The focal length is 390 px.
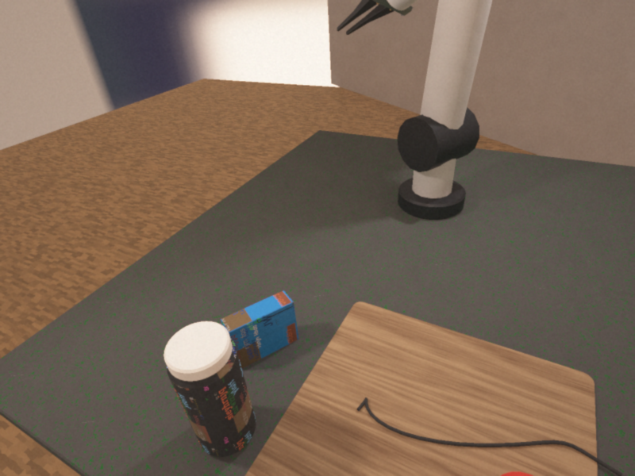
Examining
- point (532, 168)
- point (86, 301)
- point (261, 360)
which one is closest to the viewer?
point (261, 360)

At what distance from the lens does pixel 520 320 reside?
0.541m

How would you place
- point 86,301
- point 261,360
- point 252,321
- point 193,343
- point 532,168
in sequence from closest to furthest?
point 193,343
point 252,321
point 261,360
point 86,301
point 532,168

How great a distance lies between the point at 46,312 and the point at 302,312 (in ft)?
5.981

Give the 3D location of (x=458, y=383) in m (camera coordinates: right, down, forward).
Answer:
(0.169, 0.175, 0.464)

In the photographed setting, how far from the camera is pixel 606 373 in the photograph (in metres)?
0.465

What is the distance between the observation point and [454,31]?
23.11 inches

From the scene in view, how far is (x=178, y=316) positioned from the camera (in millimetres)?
591

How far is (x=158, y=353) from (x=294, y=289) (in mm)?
217

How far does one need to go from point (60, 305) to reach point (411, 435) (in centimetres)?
200.4

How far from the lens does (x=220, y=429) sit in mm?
379

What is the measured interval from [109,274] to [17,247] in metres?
0.771

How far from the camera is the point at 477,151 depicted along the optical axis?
102.0cm

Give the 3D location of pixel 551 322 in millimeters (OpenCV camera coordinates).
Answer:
(322, 117, 534)

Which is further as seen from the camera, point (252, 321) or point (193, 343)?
point (252, 321)

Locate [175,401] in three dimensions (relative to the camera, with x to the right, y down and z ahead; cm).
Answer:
(-17.4, 20.0, 47.1)

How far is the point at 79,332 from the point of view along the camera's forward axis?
0.577 metres

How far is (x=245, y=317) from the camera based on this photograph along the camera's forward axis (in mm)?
480

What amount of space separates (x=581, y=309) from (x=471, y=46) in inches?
16.66

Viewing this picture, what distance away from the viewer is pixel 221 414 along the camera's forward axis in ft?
1.207

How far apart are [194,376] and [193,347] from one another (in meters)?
0.028

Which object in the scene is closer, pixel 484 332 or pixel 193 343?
pixel 193 343
